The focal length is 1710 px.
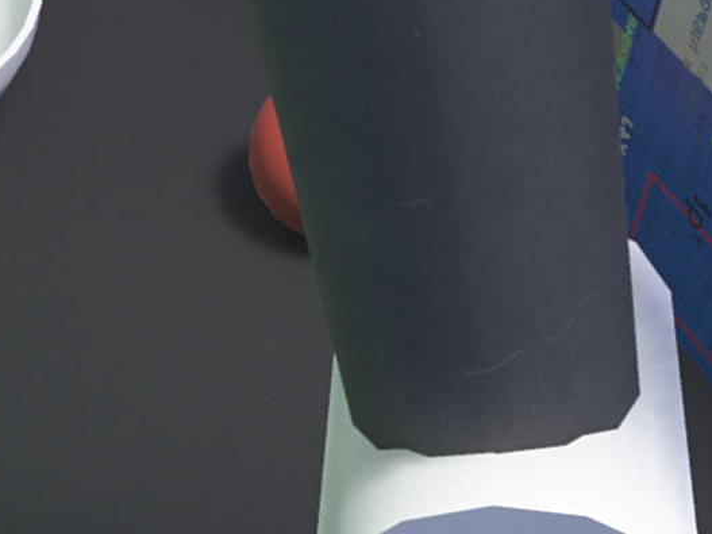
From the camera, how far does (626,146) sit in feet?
2.082

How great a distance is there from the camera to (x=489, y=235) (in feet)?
0.929

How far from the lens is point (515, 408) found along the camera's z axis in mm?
312

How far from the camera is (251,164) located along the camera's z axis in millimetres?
636

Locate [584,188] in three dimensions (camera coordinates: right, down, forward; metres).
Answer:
(0.038, -0.013, 0.288)

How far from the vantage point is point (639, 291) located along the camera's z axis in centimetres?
36.5

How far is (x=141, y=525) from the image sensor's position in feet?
1.801

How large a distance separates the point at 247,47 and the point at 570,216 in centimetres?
46.3

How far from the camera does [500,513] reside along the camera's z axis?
1.023 ft

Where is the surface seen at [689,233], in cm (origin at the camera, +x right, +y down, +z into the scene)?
(11.8, -1.2, 61.2)

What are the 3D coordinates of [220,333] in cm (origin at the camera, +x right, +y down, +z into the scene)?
(-4.8, 2.4, 61.4)

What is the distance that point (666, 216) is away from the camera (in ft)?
2.042

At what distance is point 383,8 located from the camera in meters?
0.253
